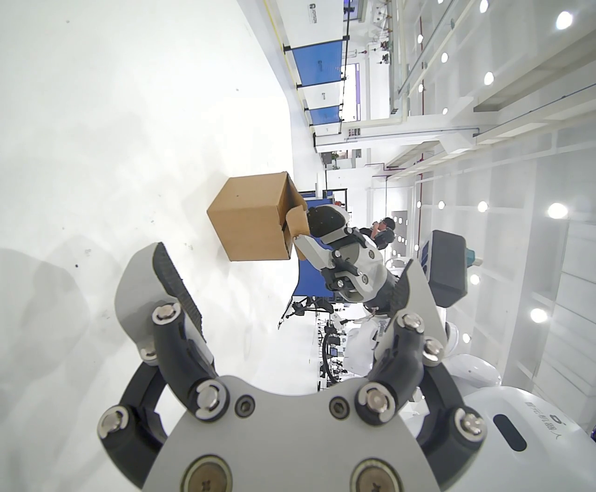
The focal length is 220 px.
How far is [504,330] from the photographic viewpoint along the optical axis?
12.751 feet

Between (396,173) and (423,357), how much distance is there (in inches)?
277.38

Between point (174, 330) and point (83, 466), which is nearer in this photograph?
point (174, 330)

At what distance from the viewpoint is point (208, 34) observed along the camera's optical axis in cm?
24.4

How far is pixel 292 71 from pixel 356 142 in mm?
2125

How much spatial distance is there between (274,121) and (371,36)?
6.88 m

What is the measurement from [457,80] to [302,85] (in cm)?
315.2

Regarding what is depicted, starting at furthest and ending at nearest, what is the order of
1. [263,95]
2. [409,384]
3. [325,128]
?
[325,128], [263,95], [409,384]

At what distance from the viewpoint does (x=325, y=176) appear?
6321 millimetres

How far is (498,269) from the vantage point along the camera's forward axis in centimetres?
391.4

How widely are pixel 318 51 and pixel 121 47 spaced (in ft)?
16.29

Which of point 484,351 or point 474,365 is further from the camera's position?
point 484,351

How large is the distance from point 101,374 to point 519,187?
5.30 meters

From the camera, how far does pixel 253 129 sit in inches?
15.37

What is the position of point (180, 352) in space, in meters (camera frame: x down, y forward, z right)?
(0.031, 0.067, -0.033)

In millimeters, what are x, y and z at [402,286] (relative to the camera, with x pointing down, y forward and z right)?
(16, 103, 53)

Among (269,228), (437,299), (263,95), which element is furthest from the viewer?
(263,95)

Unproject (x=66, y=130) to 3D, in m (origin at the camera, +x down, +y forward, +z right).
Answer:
(-0.064, 0.108, -0.118)

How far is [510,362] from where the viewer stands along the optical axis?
383.3 centimetres

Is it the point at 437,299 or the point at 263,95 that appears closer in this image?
the point at 437,299

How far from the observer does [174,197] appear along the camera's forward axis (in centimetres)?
19.2

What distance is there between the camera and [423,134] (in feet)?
14.94

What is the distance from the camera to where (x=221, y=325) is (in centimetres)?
26.8
